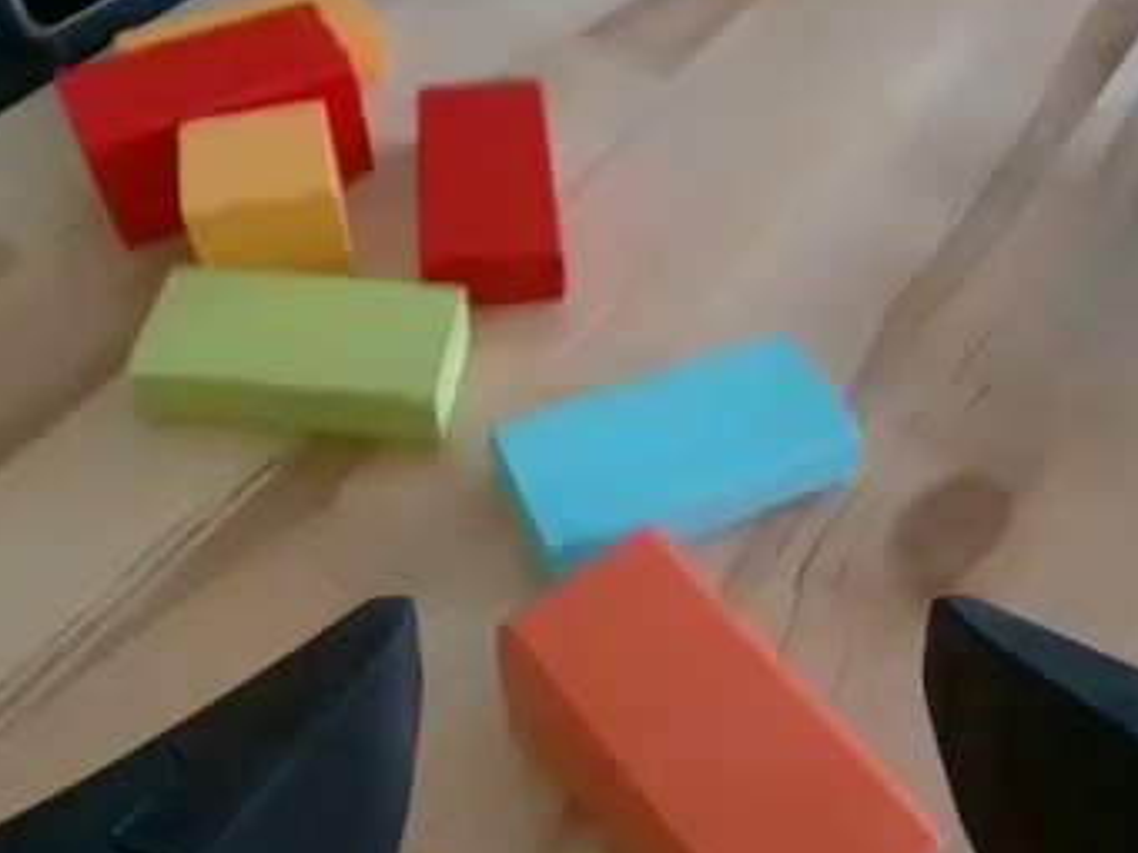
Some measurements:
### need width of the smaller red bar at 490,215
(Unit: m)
~0.029 m

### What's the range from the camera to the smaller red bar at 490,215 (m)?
~0.229 m

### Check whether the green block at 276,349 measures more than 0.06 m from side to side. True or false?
False

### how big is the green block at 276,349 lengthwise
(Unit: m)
~0.062 m

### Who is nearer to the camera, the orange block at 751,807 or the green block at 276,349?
The orange block

